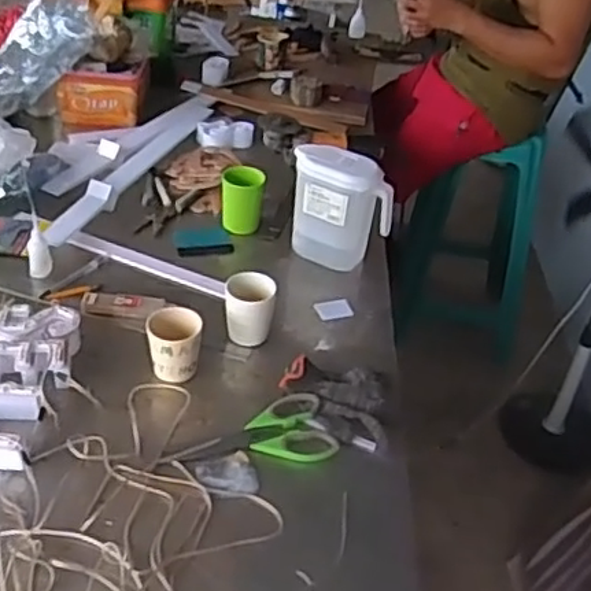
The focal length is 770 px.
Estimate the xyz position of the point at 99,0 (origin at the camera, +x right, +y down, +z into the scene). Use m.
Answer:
(-0.445, -0.669, 1.742)

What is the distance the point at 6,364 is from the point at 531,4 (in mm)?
1406

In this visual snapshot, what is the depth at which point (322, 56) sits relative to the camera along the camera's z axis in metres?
2.125

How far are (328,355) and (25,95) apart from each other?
89.8 cm

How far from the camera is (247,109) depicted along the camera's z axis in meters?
1.814

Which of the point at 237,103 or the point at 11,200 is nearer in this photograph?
the point at 11,200

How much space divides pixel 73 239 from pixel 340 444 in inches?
23.19

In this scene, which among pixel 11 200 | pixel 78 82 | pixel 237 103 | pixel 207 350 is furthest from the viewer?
pixel 237 103

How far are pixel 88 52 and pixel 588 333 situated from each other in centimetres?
137.8

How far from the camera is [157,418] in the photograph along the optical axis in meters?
1.024

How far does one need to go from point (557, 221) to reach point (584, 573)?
822 mm

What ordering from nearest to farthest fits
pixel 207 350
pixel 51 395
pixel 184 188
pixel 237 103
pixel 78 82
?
pixel 51 395
pixel 207 350
pixel 184 188
pixel 78 82
pixel 237 103

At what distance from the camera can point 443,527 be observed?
1.865 metres

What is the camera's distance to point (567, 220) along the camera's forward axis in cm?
184.0

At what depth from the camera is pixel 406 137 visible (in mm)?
2135

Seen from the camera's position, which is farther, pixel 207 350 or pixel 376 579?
pixel 207 350

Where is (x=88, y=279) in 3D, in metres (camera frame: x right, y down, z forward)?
(-0.330, -0.026, 1.236)

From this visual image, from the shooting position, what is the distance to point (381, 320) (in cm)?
126.2

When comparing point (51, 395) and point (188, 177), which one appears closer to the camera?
point (51, 395)

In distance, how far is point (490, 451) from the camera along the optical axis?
6.328 ft

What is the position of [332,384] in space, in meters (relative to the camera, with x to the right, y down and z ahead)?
(0.053, 0.126, 1.088)

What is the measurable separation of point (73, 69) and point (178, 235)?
51.8cm

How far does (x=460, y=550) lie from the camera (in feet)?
5.991
